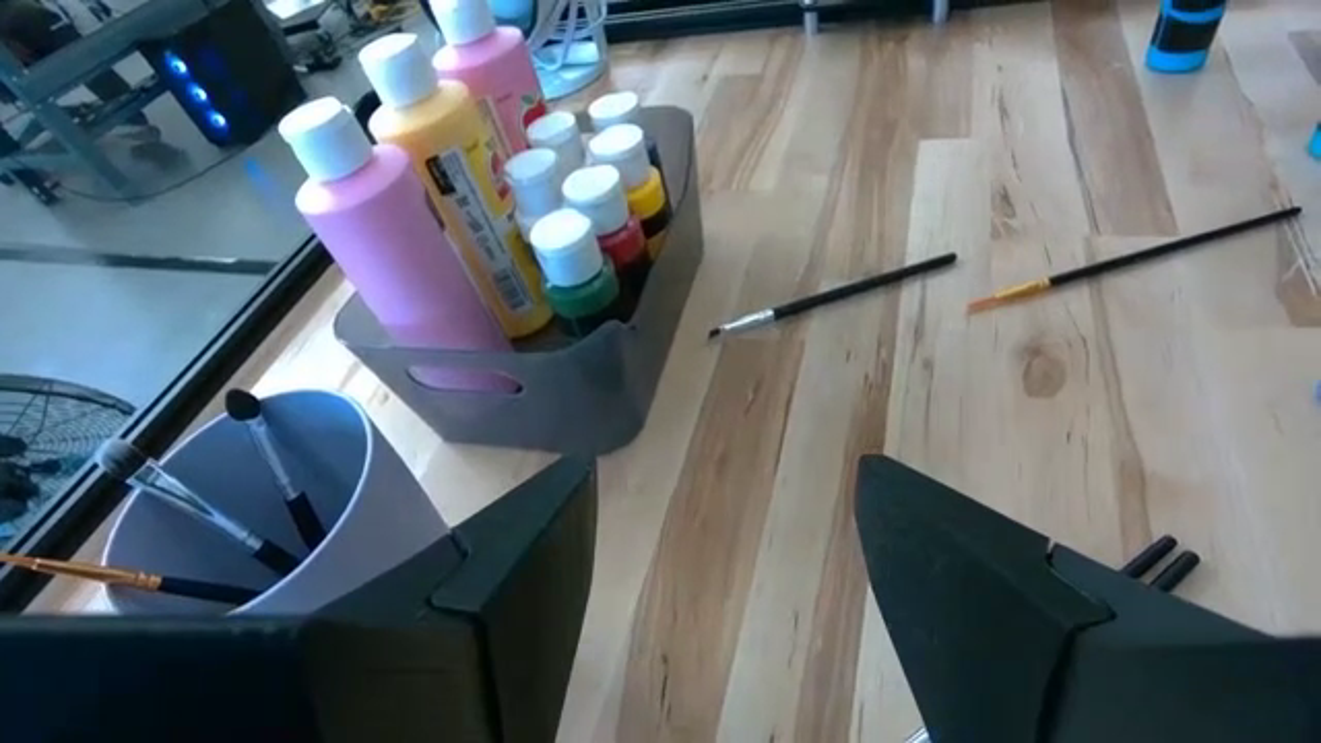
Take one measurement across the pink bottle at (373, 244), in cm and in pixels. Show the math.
Actual span ≈ 4.4 cm
Edges: (339, 263), (432, 213)
Span in pixels = √((432 - 339)² + (263 - 213)²) = 106 px
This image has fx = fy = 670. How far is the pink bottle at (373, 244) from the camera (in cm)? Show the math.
Depth = focal length · actual span / span in pixels = 670 · 4.4 / 106 = 27.8 cm
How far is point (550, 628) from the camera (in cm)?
7.9
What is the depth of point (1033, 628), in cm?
6.1
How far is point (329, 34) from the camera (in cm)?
349.8
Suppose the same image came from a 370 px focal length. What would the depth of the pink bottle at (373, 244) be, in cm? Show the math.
Depth = focal length · actual span / span in pixels = 370 · 4.4 / 106 = 15.4 cm
